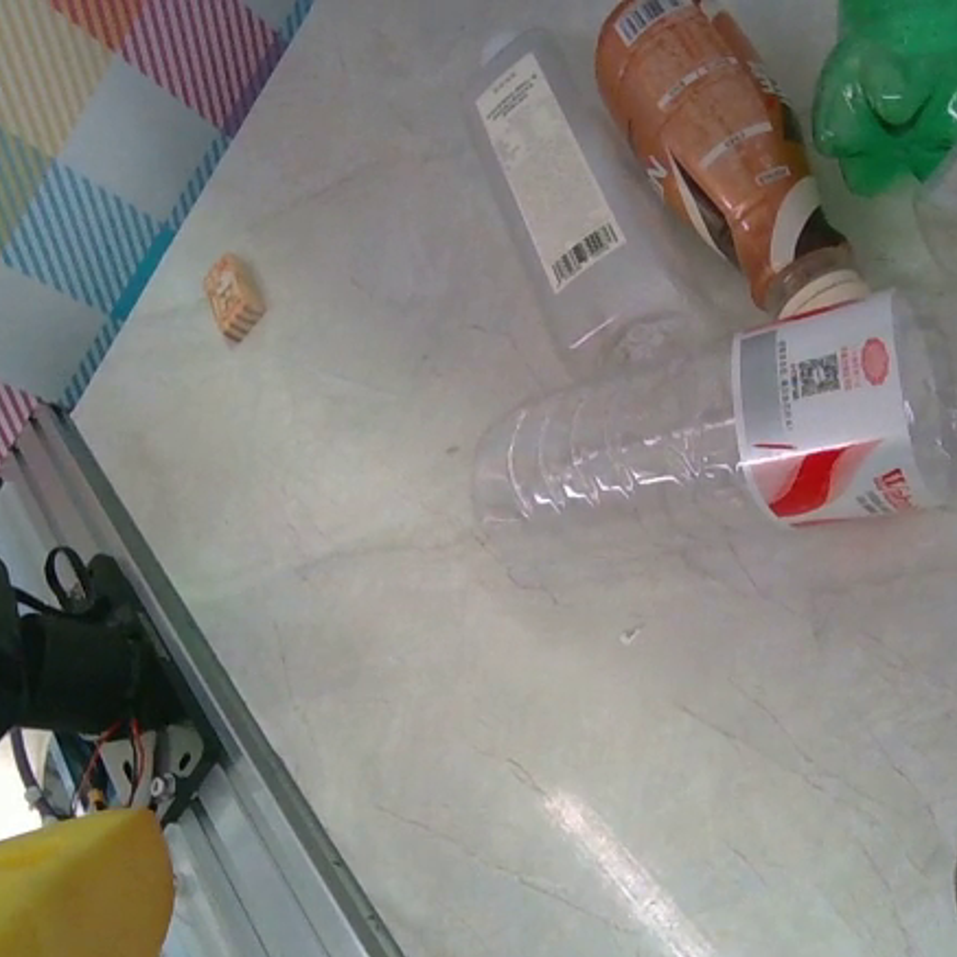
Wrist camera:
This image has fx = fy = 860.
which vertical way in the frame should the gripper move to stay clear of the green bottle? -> down
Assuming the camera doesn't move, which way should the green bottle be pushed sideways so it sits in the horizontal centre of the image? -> left
